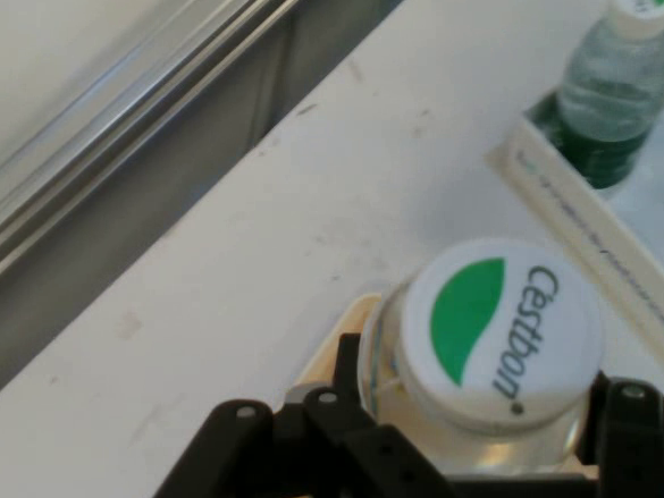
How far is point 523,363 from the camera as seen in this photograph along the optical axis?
0.14m

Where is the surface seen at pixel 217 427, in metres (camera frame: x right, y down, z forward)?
(-0.021, 0.033, 0.126)

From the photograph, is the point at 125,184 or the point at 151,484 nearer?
the point at 151,484

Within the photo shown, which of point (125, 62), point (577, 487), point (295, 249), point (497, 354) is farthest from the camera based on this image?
point (125, 62)

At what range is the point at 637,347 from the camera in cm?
46.5

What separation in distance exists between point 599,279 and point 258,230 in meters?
0.26

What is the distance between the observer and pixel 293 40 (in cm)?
82.6

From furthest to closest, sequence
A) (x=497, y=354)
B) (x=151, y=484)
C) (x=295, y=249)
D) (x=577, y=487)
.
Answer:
(x=295, y=249) > (x=151, y=484) > (x=497, y=354) > (x=577, y=487)

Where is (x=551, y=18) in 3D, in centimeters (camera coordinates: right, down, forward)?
(18.4, -19.4, 58.2)

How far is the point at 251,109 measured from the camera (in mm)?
831

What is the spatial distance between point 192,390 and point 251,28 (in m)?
0.36

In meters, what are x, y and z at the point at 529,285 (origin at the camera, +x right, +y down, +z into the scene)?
(0.042, 0.008, 0.145)

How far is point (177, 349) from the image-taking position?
527 mm

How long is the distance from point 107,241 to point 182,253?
0.19 m

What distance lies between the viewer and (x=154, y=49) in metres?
0.62

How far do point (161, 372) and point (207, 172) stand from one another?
346 millimetres

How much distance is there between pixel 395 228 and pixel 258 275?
0.373ft

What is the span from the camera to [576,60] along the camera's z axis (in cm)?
39.8

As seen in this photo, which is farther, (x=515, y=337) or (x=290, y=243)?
(x=290, y=243)

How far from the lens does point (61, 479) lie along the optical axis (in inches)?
19.83

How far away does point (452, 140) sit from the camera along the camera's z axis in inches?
21.83

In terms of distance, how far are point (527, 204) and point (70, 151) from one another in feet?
1.23
